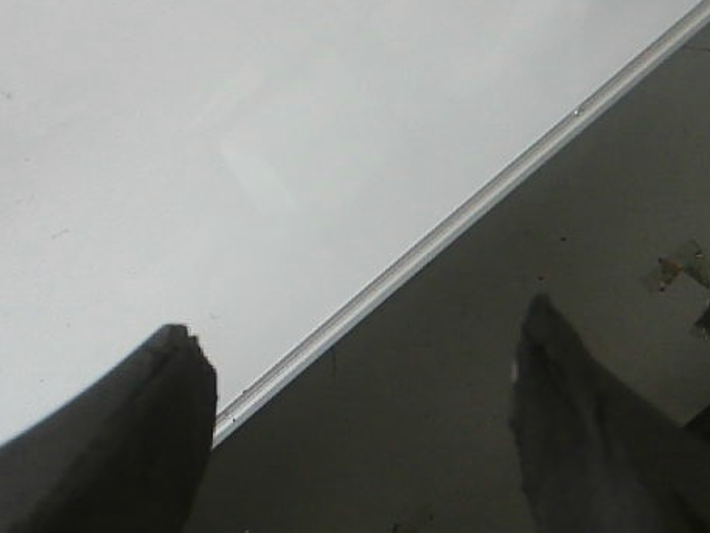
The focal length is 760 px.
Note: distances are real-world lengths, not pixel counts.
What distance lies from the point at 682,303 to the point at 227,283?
2.890 feet

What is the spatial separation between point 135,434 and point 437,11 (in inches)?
13.38

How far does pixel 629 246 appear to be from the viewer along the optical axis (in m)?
1.140

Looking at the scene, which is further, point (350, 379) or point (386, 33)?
point (350, 379)

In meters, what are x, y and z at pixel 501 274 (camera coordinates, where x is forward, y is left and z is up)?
(1.171, -0.224, -0.012)

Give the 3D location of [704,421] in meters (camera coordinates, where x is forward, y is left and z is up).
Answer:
(1.024, -0.460, -0.203)

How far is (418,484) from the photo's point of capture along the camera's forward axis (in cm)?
112.6

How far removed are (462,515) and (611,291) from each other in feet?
1.266

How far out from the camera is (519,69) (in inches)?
17.11

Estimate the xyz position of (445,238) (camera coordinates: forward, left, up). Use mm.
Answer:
(475, -56, 18)

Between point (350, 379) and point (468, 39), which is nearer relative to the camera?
point (468, 39)

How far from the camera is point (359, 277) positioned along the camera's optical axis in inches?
18.13

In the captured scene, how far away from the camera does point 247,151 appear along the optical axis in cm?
37.7

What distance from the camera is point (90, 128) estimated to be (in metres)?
0.333

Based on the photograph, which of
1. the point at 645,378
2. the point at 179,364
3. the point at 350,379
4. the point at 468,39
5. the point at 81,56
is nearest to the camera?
the point at 179,364

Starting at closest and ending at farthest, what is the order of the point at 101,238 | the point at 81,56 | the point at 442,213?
the point at 81,56 < the point at 101,238 < the point at 442,213

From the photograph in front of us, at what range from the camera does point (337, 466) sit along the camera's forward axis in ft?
3.791

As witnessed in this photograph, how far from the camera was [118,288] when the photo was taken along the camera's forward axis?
38.3cm

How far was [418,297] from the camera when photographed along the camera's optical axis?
3.902ft

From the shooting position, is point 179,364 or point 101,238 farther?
point 101,238

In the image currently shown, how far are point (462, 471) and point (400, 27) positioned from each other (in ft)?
2.801

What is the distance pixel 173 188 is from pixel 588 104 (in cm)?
26.6

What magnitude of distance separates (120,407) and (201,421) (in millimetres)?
26
